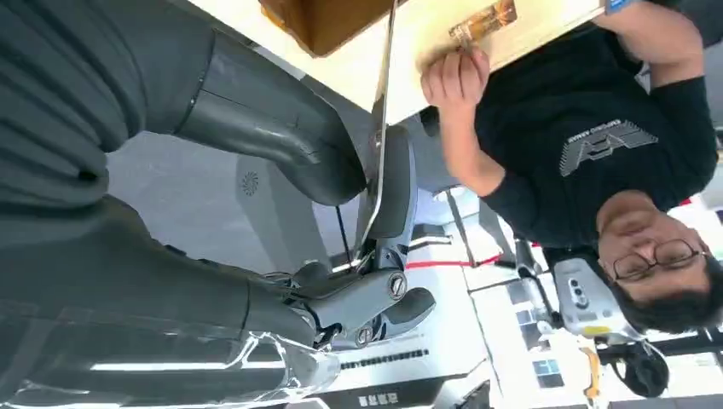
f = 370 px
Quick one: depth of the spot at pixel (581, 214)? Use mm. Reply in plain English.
Approximately 740 mm.

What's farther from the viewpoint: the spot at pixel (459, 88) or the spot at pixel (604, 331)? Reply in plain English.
The more distant is the spot at pixel (604, 331).

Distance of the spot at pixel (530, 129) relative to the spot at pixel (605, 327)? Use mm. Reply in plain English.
Roughly 1346 mm in a straight line.

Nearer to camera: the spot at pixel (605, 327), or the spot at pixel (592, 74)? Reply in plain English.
That would be the spot at pixel (592, 74).

